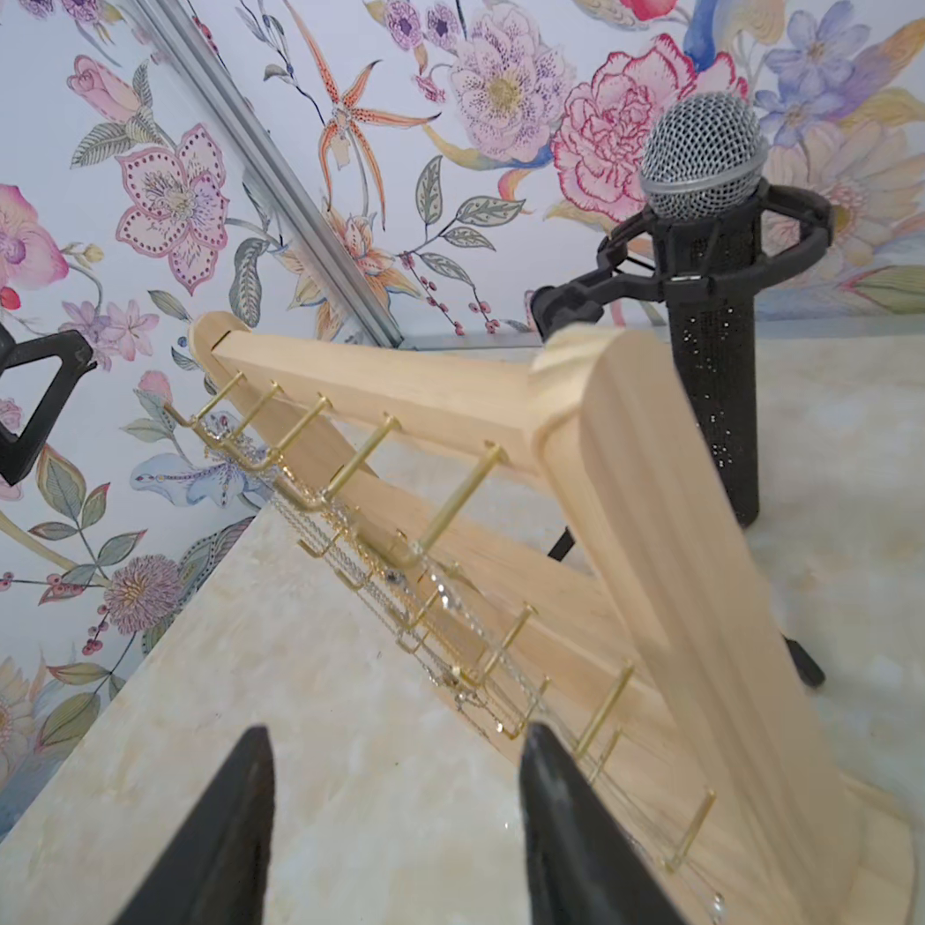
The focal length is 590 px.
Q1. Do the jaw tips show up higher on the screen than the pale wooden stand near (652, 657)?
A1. No.

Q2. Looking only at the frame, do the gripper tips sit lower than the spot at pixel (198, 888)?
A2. No.

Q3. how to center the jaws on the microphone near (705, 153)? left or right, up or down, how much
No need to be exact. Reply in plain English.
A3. Go 13 centimeters right and 7 centimeters up.

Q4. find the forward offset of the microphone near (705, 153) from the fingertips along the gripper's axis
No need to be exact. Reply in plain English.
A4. 21 centimeters ahead.

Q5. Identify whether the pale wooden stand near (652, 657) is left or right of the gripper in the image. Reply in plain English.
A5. Should be right.

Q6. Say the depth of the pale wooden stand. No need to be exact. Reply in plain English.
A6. 13 centimeters.

